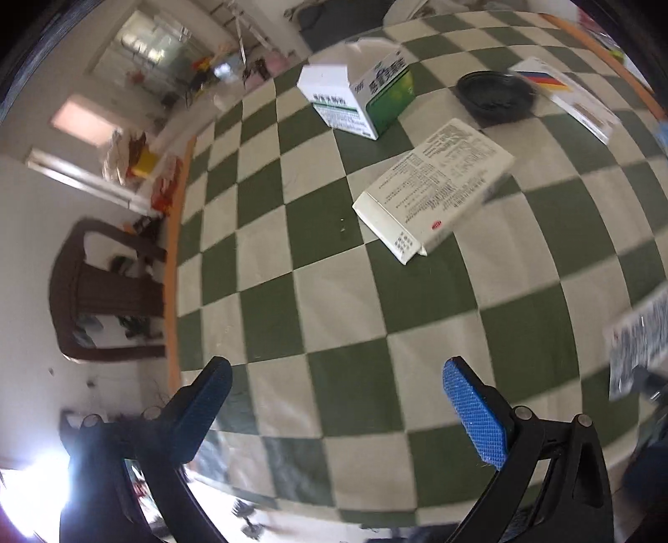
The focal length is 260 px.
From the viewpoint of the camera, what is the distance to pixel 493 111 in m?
0.168

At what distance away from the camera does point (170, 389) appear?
264 millimetres

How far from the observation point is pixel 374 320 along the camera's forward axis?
17.9 centimetres

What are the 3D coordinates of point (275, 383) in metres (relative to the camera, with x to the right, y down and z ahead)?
(-0.052, 0.084, 0.201)

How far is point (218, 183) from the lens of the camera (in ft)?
1.012

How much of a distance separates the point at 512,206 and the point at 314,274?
16.8 centimetres

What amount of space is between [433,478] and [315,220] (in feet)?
0.756

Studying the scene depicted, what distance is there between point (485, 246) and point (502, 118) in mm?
140

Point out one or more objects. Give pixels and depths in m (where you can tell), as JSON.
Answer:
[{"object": "white-and-green box", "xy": [363, 98], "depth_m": 0.181}, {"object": "flat white printed box", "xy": [434, 196], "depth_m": 0.178}, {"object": "black dish", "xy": [497, 94], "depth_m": 0.165}, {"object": "long striped box", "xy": [563, 95]}, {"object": "green-and-white checked table", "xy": [326, 293], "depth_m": 0.200}, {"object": "dark wooden chair", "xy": [104, 293]}]

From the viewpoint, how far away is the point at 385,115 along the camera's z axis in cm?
20.4

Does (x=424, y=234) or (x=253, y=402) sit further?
(x=253, y=402)

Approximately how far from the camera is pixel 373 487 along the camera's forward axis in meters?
0.146

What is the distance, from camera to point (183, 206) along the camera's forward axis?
0.341m

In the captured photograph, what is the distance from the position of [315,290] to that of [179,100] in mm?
5151

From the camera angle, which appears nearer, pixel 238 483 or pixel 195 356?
pixel 238 483

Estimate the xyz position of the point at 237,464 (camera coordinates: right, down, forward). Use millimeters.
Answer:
(-101, 184, 199)

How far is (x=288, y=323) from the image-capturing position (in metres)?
0.209
